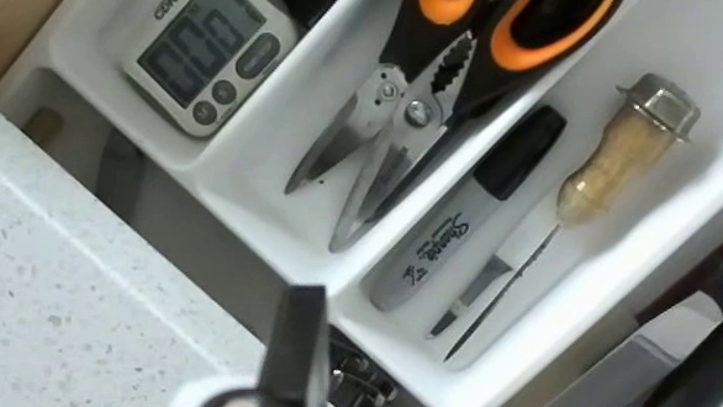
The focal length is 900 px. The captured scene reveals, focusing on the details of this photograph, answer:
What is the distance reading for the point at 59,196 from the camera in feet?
1.147

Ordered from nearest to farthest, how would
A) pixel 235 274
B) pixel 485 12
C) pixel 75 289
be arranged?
1. pixel 75 289
2. pixel 485 12
3. pixel 235 274

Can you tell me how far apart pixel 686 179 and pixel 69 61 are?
0.989ft

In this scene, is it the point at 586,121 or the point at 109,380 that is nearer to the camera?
the point at 109,380

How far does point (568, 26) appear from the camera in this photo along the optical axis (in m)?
0.395

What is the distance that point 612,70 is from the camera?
427 mm

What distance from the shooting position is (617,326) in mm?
447

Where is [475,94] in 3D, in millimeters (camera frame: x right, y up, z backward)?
(53, 50, -417)

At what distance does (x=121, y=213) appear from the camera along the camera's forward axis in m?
0.475

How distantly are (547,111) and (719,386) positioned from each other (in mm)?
163

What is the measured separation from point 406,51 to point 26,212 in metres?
0.184

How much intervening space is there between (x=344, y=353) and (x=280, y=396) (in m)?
0.351

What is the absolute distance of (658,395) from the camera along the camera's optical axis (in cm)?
45.0

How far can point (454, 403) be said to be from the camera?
459 millimetres

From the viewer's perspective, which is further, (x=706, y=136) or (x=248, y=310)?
(x=248, y=310)

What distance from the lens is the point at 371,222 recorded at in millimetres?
465

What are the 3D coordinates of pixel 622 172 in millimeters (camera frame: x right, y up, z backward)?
(124, 15, -426)
